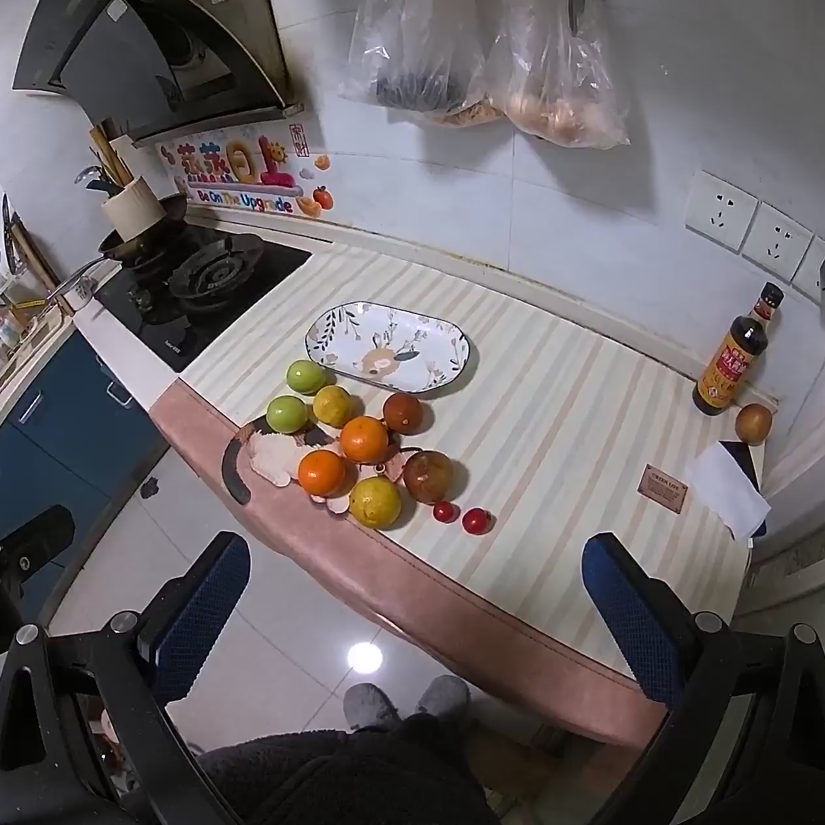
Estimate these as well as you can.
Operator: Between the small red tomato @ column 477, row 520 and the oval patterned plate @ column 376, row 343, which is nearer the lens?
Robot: small red tomato
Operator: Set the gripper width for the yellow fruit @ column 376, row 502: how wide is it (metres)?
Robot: 0.062
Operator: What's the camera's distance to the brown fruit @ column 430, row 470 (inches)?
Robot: 18.9
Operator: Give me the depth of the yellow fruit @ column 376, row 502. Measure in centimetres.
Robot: 46.1
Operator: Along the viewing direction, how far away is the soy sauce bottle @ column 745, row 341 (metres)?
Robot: 0.408
